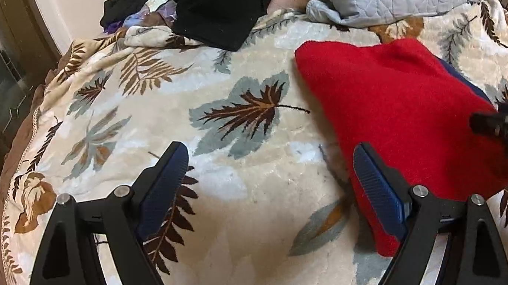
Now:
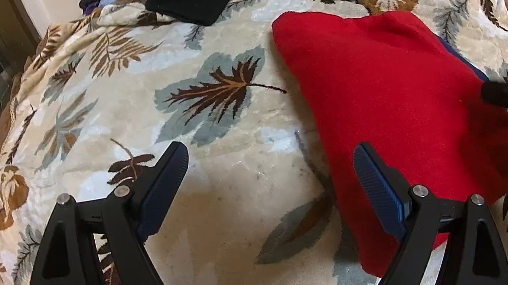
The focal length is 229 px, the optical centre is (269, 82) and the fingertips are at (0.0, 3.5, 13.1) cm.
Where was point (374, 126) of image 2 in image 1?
[385, 138]
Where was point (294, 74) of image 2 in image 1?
[317, 97]
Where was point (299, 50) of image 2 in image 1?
[321, 76]
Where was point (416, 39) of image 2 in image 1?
[420, 64]
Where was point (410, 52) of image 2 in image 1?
[415, 75]
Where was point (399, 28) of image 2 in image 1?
[406, 55]
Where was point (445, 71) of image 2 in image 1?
[446, 91]
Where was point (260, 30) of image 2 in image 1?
[283, 57]
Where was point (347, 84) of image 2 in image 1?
[364, 105]
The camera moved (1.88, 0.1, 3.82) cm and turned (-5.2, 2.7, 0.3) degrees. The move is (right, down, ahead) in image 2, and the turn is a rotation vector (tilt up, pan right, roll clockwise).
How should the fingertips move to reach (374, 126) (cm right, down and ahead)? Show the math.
Same point in image 1: (385, 138)
Lens distortion: too large to triangulate
Depth by eye ≈ 12.5 cm
Right of the camera ≈ 6.3 cm
Down from the camera ≈ 2.7 cm
From the fingertips = (right, down, depth) - fingertips = (6.3, 2.7, 12.5) - (0.0, 3.5, 13.1) = (6.3, -0.8, -0.6) cm
Is that point where the fingertips would close? no
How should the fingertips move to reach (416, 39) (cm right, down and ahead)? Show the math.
Same point in image 1: (420, 64)
Lens distortion: too large to triangulate
Depth by eye ≈ 20.8 cm
Right of the camera ≈ 16.0 cm
Down from the camera ≈ -4.7 cm
From the fingertips = (right, down, depth) - fingertips = (16.0, -4.7, 20.8) - (0.0, 3.5, 13.1) = (16.0, -8.2, 7.7) cm
Is that point where the fingertips would close? no
